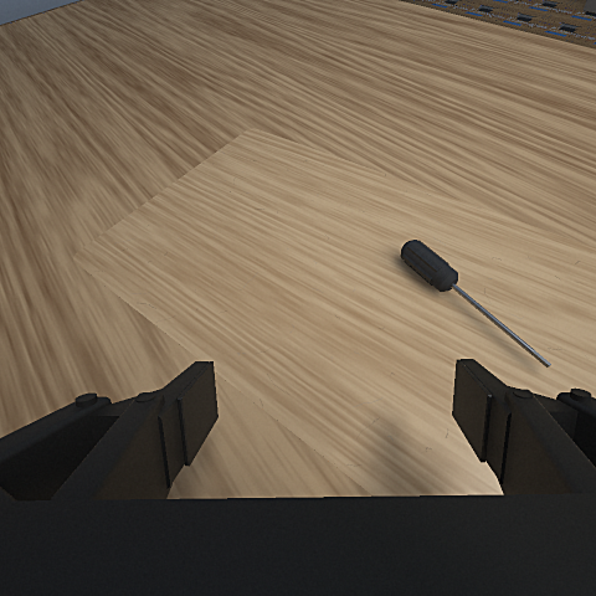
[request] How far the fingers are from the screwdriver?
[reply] Approximately 11.2 cm.
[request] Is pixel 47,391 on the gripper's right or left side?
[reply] Left.
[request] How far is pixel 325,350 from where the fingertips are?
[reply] Approximately 7.8 cm.
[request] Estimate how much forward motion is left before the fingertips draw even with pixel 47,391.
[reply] Approximately 7.3 cm.
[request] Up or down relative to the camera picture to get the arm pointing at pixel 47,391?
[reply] Down.
